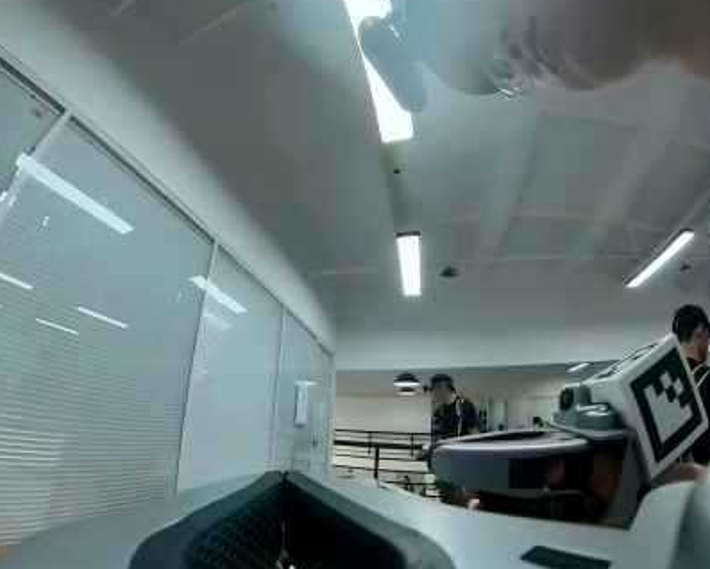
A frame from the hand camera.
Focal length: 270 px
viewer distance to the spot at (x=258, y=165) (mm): 2637
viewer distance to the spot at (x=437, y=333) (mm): 4779
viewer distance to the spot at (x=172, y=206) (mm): 1367
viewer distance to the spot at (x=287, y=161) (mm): 2861
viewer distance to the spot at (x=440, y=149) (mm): 3004
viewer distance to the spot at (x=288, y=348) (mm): 2746
